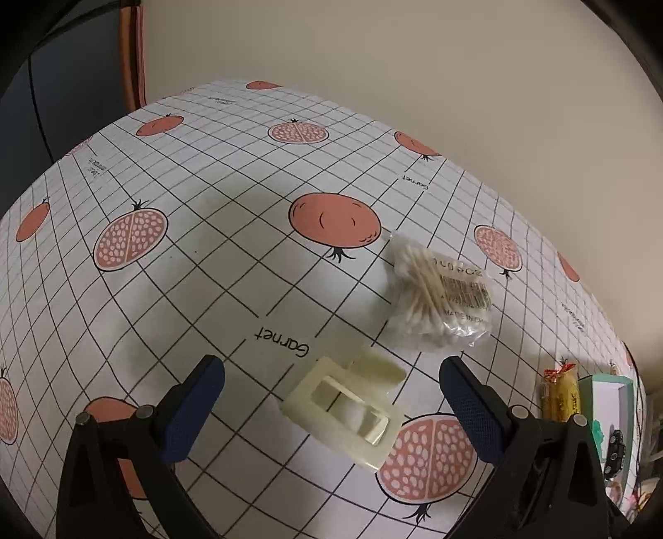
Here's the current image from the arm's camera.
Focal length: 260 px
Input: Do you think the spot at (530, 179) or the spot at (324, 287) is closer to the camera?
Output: spot at (324, 287)
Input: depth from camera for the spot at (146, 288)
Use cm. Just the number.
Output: 13.2
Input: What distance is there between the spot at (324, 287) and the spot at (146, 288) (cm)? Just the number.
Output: 11.6
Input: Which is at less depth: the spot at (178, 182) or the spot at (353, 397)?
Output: spot at (353, 397)
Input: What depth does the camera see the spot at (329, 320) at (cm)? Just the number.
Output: 14.8
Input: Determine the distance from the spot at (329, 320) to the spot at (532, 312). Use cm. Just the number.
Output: 20.1
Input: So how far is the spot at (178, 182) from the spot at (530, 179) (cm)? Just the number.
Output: 43.1
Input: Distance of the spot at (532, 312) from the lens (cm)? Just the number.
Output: 18.9
